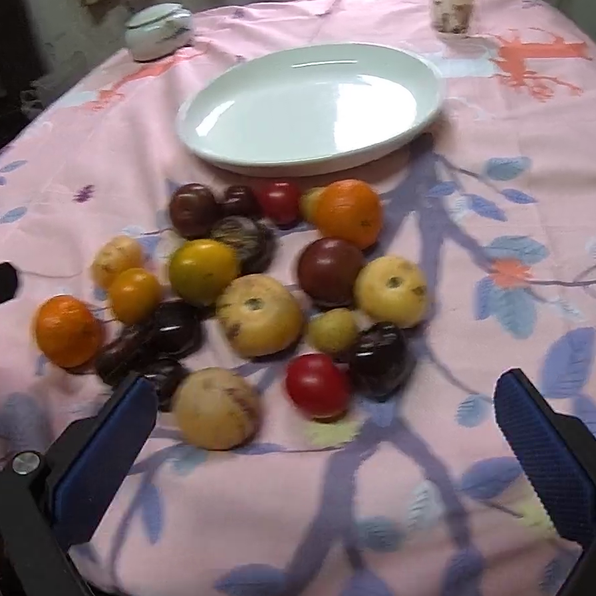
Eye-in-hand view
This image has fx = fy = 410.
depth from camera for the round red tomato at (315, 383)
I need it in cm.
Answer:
18.0 cm.
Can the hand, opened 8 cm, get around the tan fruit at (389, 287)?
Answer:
Yes.
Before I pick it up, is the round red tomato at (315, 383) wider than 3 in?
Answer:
No.
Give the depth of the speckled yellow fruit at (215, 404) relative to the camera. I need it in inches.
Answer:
6.7 in.
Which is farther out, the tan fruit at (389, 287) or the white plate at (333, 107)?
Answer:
The white plate.
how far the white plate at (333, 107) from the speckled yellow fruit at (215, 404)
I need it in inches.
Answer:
12.2 in.
